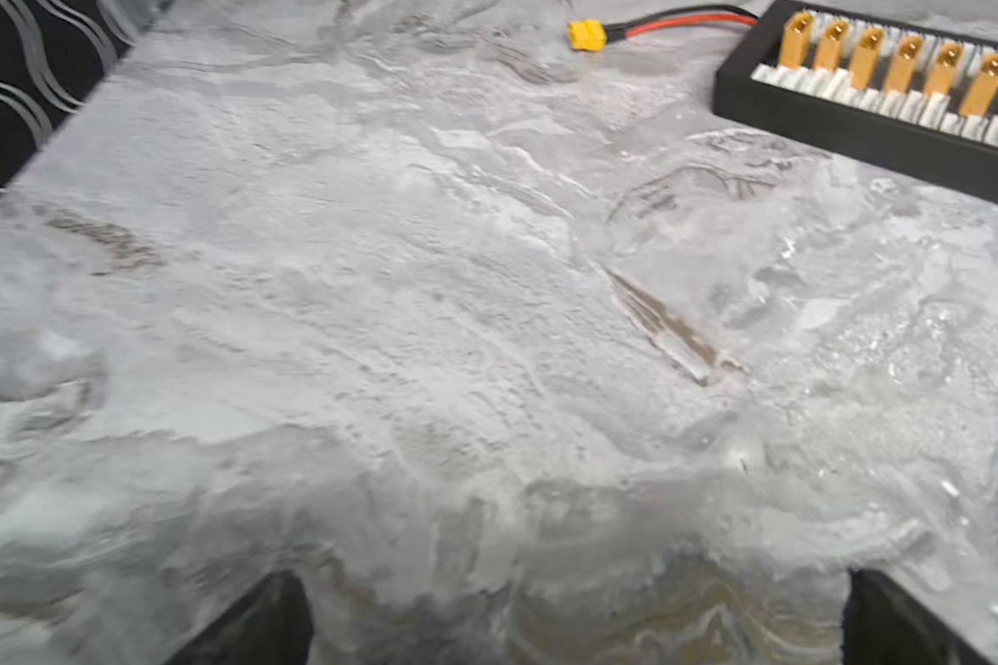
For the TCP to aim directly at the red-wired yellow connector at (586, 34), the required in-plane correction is 0.3 centimetres right and 6.5 centimetres up.
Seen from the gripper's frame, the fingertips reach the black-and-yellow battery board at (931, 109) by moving 12.9 centimetres right, 4.8 centimetres up and 15.3 centimetres forward.
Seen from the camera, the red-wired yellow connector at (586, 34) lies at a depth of 28.3 centimetres.
